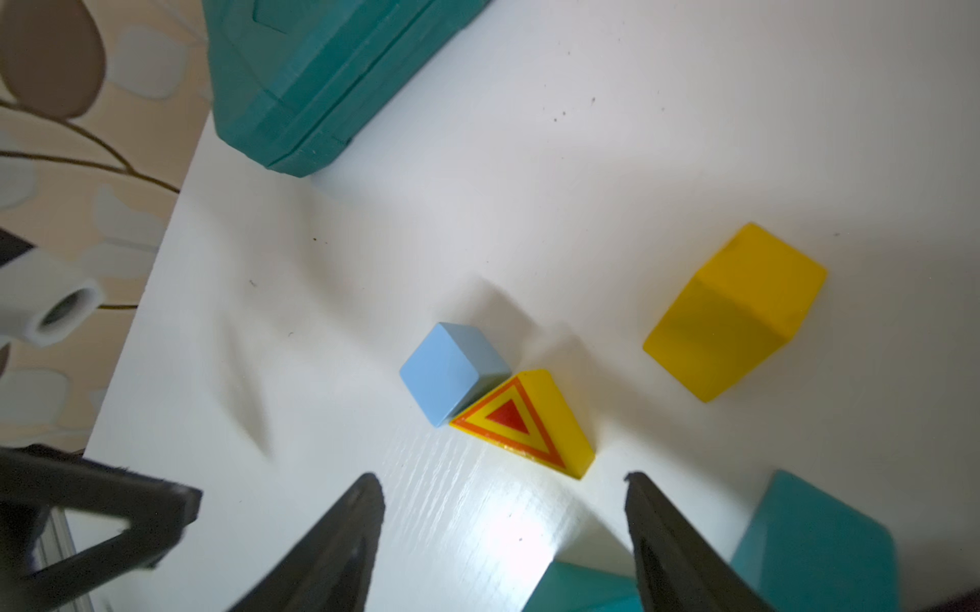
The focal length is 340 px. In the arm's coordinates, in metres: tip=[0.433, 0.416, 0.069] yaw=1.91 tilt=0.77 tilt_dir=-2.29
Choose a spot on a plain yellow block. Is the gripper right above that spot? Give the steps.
Plain yellow block: pixel (736, 312)
Spot straight below the gripper: (530, 472)
Gap right in the picture: about 0.063 m
Gap up in the picture: about 0.048 m
Picture right, in the arm's axes = (cos(yaw), sin(yaw)) = (cos(1.91), sin(1.91)) = (-0.333, 0.943)
Picture up, in the arm's axes = (-sin(yaw), cos(yaw)) = (-0.943, -0.333)
Move = gap right * picture right + gap up * picture up = 0.063 * (-0.333, 0.943) + 0.048 * (-0.943, -0.333) = (-0.066, 0.043) m
Goal = tip + move = (0.433, 0.416) + (-0.066, 0.043) = (0.367, 0.459) m
Distance to move = sqrt((-0.066)^2 + 0.043^2) = 0.079 m
Lined up (within 0.02 m)? 0.079 >= 0.02, so no
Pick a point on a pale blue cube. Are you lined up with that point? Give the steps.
Pale blue cube: pixel (450, 371)
Spot straight below the gripper: (530, 472)
Gap right in the picture: about -0.034 m
Gap up in the picture: about 0.031 m
Picture right, in the arm's axes = (cos(yaw), sin(yaw)) = (cos(1.91), sin(1.91)) = (-0.333, 0.943)
Picture up, in the arm's axes = (-sin(yaw), cos(yaw)) = (-0.943, -0.333)
Move = gap right * picture right + gap up * picture up = -0.034 * (-0.333, 0.943) + 0.031 * (-0.943, -0.333) = (-0.018, -0.042) m
Goal = tip + move = (0.433, 0.416) + (-0.018, -0.042) = (0.415, 0.374) m
Distance to move = sqrt((-0.018)^2 + (-0.042)^2) = 0.046 m
Lined up (within 0.02 m)? 0.046 >= 0.02, so no
